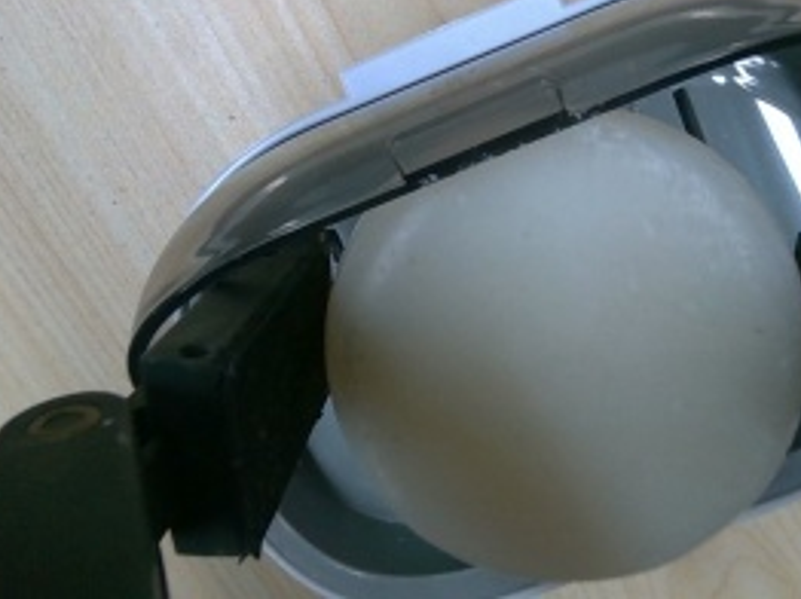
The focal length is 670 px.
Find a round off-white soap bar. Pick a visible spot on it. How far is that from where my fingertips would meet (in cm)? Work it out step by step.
Where the fingertips would meet: pixel (555, 283), depth ~ 11.2 cm
Round off-white soap bar: pixel (570, 340), depth ~ 7.8 cm
Forward = object depth - fingertip depth = 7.8 - 11.2 = -3.4 cm
Right of the fingertips ~ -0.1 cm
Down from the fingertips ~ 0.4 cm
Straight-line distance = sqrt(forward**2 + right**2 + down**2) = sqrt((-3.4)**2 + (-0.1)**2 + 0.4**2) = 3.4 cm
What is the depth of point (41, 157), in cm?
14.3
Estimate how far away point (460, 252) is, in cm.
7.7
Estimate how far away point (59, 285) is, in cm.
15.0
